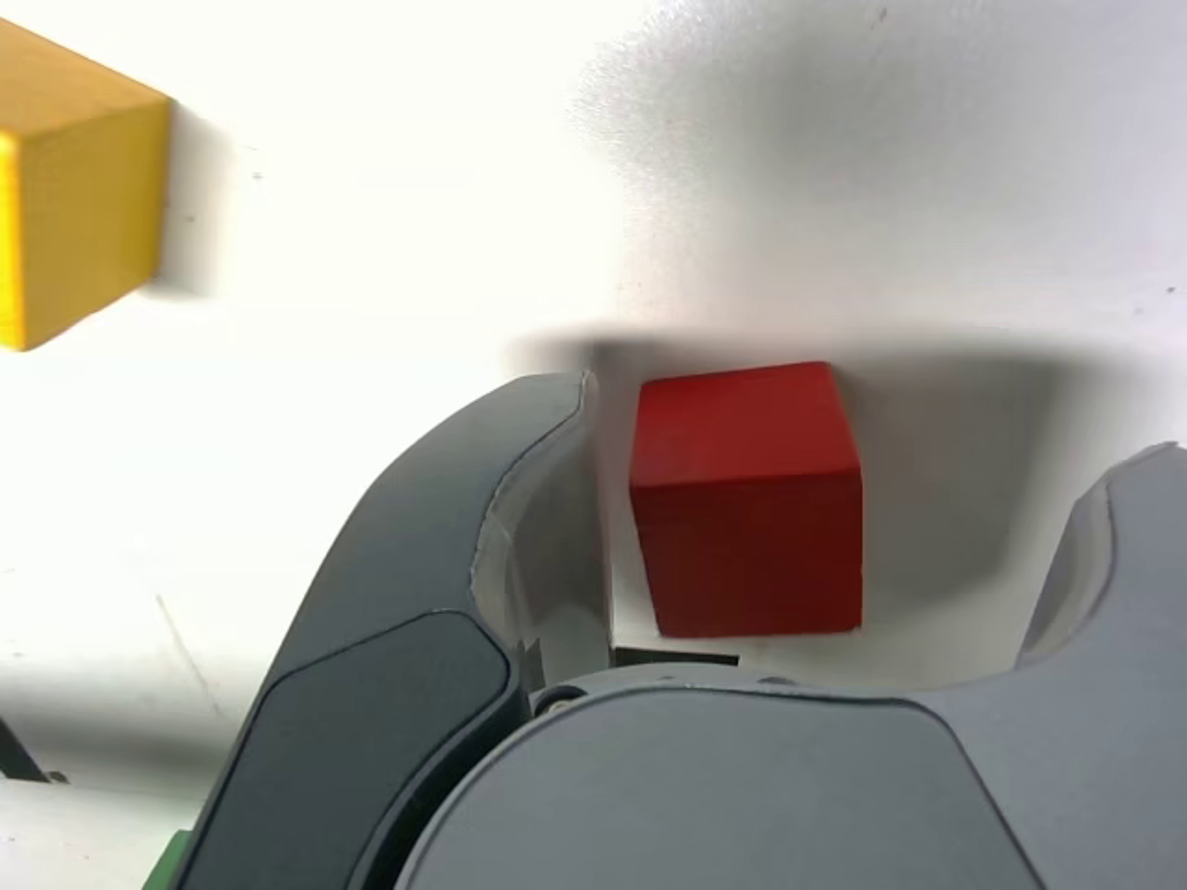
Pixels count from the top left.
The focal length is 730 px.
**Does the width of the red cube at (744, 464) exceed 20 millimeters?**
yep

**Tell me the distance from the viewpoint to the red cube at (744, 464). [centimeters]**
Maybe 12.9 centimeters.

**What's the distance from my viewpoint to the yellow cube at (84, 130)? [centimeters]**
I'd estimate 12.1 centimeters.

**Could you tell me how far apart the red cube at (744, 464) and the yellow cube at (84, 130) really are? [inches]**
Approximately 5.0 inches.

